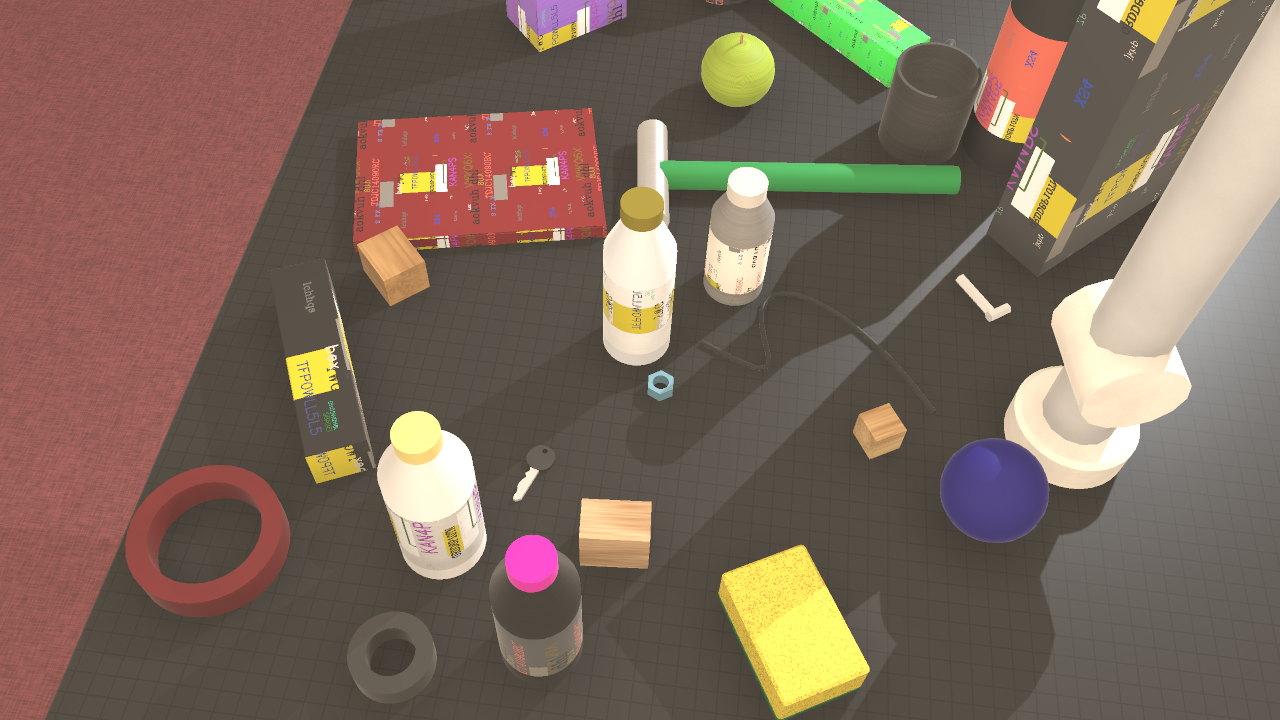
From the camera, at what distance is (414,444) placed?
0.67 metres

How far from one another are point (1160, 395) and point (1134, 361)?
0.04 meters

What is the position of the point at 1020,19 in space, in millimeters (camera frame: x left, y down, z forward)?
(-304, -272, 896)

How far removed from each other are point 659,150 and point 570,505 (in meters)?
0.34

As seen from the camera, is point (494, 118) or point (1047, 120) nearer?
point (1047, 120)

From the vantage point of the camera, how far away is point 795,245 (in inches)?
37.60

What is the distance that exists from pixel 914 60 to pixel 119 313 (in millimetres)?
1540

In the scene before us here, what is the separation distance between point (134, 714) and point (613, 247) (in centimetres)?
43.7

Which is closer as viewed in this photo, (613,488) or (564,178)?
(613,488)

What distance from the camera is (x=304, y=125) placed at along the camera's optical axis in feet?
3.35

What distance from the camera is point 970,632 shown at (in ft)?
2.50

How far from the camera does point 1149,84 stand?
78.6cm

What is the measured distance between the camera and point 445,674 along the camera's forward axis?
28.96 inches

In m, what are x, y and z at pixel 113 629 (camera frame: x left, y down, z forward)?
(0.351, 0.180, 0.747)

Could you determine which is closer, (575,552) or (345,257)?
(575,552)

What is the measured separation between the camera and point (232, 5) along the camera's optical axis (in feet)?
8.11

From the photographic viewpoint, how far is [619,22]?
1.11 m
